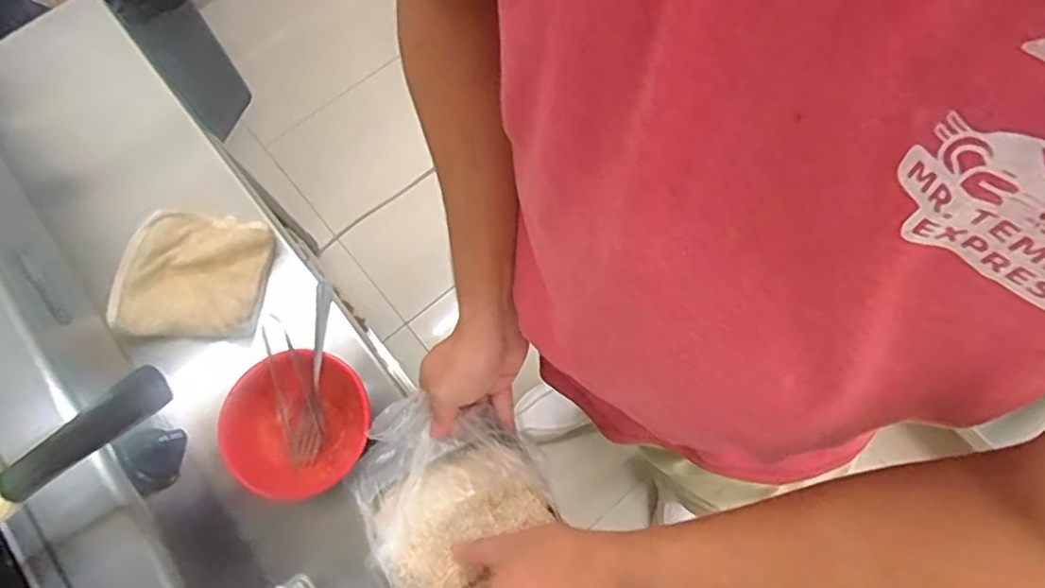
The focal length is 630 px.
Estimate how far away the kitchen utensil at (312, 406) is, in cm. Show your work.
Endpoints: (331, 285), (302, 463)
True size ~ 16.6 cm
Apparent size = sqrt((331 - 302)**2 + (463 - 285)**2) = 180 px
Depth = focal length * true size / apparent size = 630 * 16.6 / 180 = 58.1 cm
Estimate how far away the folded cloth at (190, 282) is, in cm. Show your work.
Endpoints: (114, 275), (269, 275)
True size ~ 15.6 cm
Apparent size = 269 - 114 = 155 px
Depth = focal length * true size / apparent size = 630 * 15.6 / 155 = 63.4 cm
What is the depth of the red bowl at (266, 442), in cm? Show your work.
Endpoints: (216, 425), (371, 425)
True size ~ 14.1 cm
Apparent size = 371 - 216 = 155 px
Depth = focal length * true size / apparent size = 630 * 14.1 / 155 = 57.3 cm
